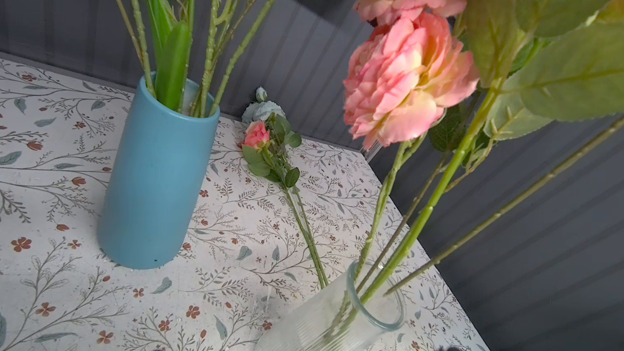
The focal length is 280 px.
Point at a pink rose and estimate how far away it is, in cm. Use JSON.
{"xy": [414, 75], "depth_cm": 14.3}
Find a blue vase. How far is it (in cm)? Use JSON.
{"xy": [161, 162], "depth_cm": 25.6}
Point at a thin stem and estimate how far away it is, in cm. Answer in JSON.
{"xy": [147, 71], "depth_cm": 23.6}
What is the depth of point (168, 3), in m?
0.240
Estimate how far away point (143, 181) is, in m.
0.266
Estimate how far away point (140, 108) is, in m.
0.235
